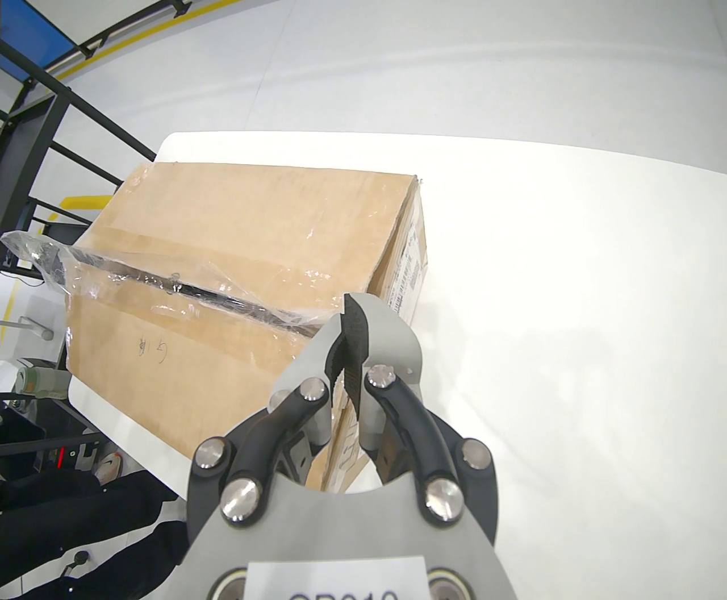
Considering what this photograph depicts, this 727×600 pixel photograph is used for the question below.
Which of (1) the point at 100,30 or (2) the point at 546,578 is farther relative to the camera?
(1) the point at 100,30

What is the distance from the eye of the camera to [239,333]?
196mm

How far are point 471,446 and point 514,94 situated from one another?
4.448 ft

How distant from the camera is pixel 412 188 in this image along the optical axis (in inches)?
7.31

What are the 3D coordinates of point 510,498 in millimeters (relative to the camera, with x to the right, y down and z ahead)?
(159, 190, 265)

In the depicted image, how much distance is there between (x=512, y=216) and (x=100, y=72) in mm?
3561

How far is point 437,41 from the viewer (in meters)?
1.130

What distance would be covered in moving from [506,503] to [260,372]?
0.274 meters

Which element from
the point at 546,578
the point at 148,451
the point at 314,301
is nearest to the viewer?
the point at 314,301

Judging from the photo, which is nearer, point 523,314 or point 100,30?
point 523,314

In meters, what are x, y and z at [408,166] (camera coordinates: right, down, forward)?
(0.080, -0.191, 0.372)

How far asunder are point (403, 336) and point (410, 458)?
0.035m

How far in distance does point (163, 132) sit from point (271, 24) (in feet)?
3.088

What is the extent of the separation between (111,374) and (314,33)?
1955 millimetres

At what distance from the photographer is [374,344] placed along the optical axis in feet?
0.287

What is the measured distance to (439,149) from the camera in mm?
362

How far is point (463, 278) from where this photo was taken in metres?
0.319

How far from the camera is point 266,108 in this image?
1384mm

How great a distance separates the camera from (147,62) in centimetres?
189.8

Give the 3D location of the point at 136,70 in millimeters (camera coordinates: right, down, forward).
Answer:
(-1629, -1812, 1924)

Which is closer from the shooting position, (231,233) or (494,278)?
(231,233)

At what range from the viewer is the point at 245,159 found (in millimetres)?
480

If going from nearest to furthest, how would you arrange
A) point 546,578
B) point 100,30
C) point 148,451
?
1. point 546,578
2. point 148,451
3. point 100,30
